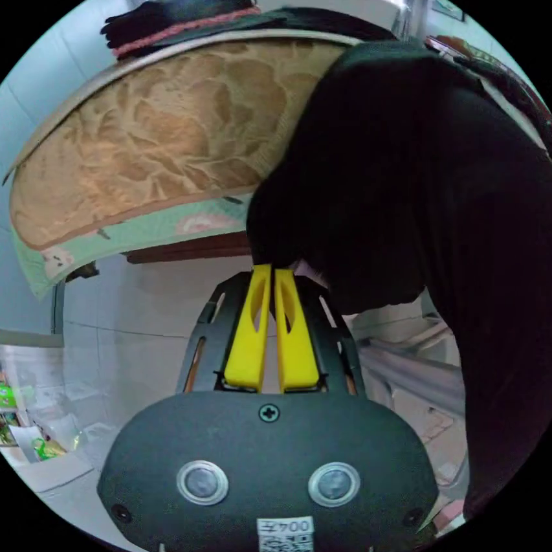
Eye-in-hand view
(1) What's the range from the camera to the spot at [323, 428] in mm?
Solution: Approx. 43 millimeters.
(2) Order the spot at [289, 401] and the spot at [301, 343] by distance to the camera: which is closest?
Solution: The spot at [289, 401].
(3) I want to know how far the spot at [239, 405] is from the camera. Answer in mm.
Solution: Approx. 48 millimeters.
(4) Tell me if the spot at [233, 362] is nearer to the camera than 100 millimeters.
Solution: Yes.
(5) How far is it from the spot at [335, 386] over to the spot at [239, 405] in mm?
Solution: Approx. 36 millimeters.
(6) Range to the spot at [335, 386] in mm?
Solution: Approx. 60 millimeters.
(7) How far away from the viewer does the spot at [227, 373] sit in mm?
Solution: Approx. 62 millimeters.
